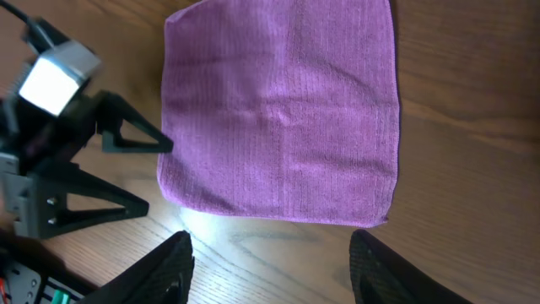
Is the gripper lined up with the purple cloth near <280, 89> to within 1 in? Yes.
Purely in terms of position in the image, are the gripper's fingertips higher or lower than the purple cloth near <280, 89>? Lower.
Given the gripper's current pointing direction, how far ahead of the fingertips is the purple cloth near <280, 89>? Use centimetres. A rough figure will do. Approx. 28 cm.
